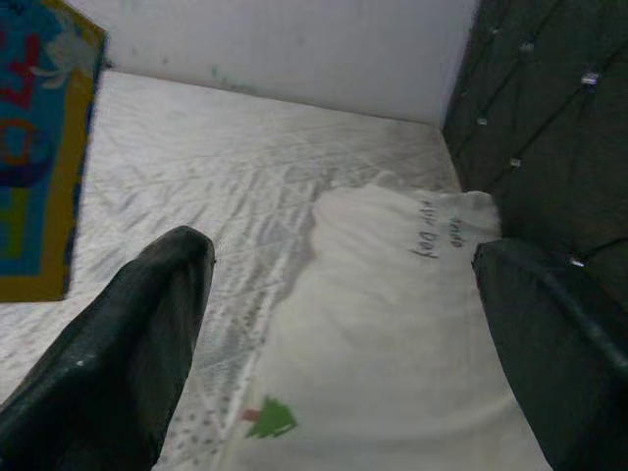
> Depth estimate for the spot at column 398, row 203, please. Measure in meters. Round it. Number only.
0.57
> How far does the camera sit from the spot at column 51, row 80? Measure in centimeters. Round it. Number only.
24
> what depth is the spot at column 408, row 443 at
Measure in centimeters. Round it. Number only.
30
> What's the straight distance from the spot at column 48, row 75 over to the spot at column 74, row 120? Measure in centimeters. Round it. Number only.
3
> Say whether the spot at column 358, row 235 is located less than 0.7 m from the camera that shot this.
yep
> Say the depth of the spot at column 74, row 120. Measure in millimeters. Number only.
255
